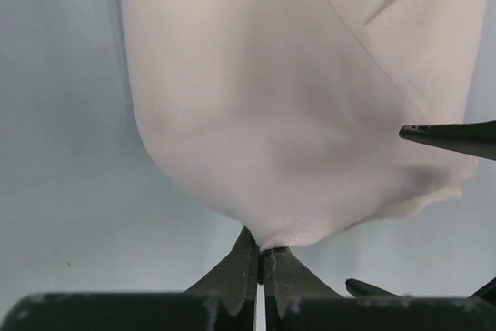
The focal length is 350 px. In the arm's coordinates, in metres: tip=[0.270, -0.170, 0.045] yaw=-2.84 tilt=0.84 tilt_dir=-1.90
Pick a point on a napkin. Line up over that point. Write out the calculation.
Napkin: at (291, 105)
Spot straight below the gripper: (225, 209)
Error right in the picture ≈ 0.038 m
Error up in the picture ≈ 0.050 m
Picture right, in the arm's axes = (cos(yaw), sin(yaw)) = (cos(-2.84), sin(-2.84)) = (-0.955, -0.297)
Picture up, in the arm's axes = (-sin(yaw), cos(yaw)) = (0.297, -0.955)
Move = error right · picture right + error up · picture up = 0.038 · (-0.955, -0.297) + 0.050 · (0.297, -0.955) = (-0.021, -0.059) m
Target = tip + move = (0.270, -0.170) + (-0.021, -0.059) = (0.249, -0.229) m
Length of the move = √((-0.021)² + (-0.059)²) = 0.063 m
Already lined up (within 0.02 m)? 0.063 ≥ 0.02, so no
